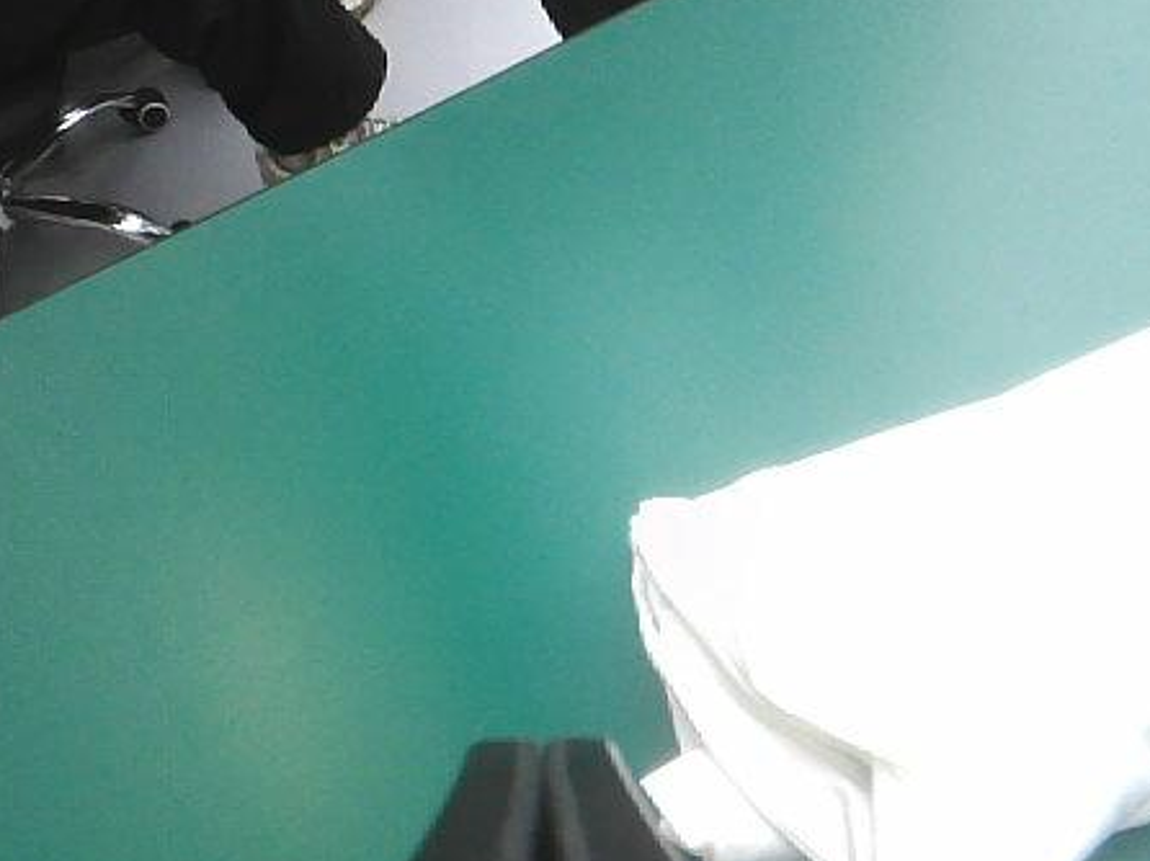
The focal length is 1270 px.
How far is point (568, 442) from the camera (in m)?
0.540
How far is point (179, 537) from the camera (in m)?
0.579
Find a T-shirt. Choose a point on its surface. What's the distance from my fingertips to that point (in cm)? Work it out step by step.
Where the fingertips would meet: pixel (555, 830), depth ≈ 12.0 cm
T-shirt: pixel (988, 666), depth ≈ 44.4 cm
Forward = object depth - fingertip depth = 44.4 - 12.0 = 32.4 cm
Right of the fingertips ≈ 15.4 cm
Down from the fingertips ≈ 2.8 cm
Distance = √(forward² + right² + down²) = √(32.4² + 15.4² + 2.8²) = 36.0 cm
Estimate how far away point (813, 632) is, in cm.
46.8
